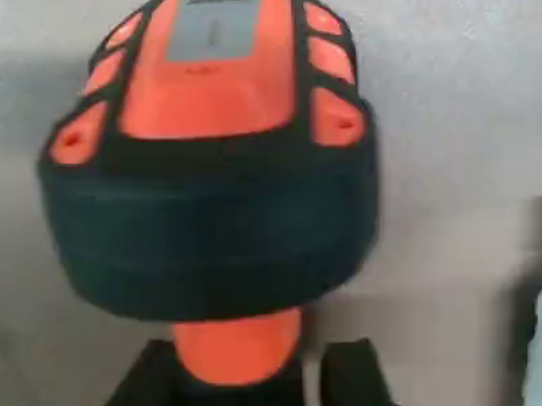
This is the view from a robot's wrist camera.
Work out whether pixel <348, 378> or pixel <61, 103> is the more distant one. pixel <61, 103>
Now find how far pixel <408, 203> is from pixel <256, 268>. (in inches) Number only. 4.6
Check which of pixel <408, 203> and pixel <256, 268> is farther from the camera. pixel <408, 203>
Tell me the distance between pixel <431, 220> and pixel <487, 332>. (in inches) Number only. 2.1
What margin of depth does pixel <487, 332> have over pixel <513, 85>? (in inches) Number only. 1.0
